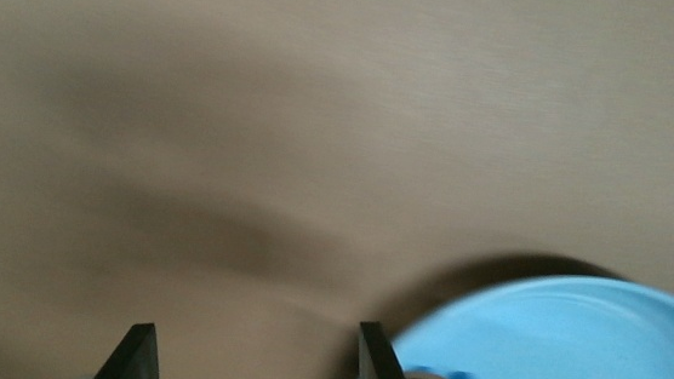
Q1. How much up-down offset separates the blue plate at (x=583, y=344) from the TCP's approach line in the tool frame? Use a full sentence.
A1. Measured in the wrist cam image, the blue plate at (x=583, y=344)'s vertical distance from the end effector's aim line is 2.9 centimeters down.

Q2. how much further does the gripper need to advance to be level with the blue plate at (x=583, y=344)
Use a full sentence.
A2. In the gripper's forward direction, the gap from the tips to the blue plate at (x=583, y=344) measures 4.9 centimeters.

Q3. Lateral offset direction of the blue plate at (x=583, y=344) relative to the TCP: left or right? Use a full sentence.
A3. From the hand's current position, the blue plate at (x=583, y=344) is to the right.

